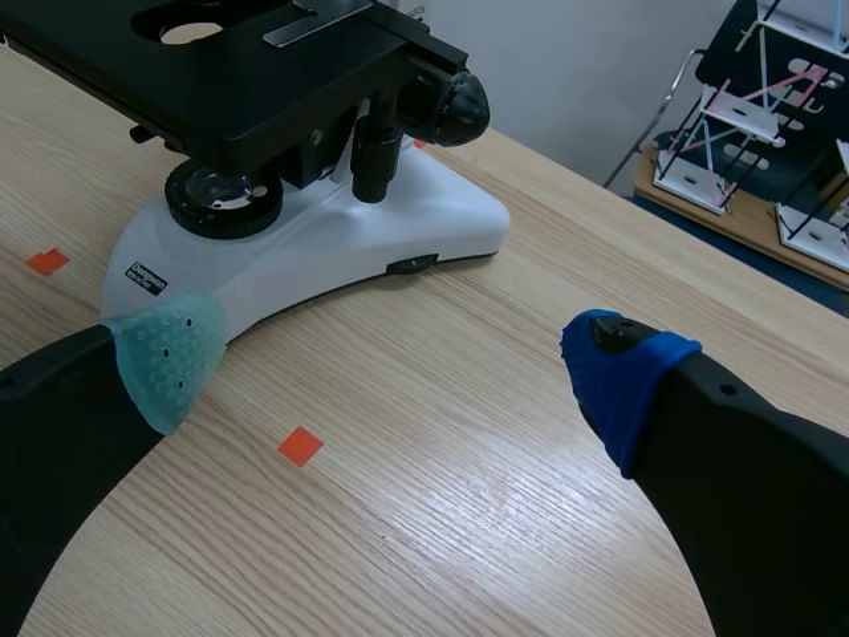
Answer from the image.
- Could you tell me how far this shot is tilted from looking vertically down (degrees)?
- 38 deg
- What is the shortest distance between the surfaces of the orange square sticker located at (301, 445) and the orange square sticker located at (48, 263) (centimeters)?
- 19.6cm
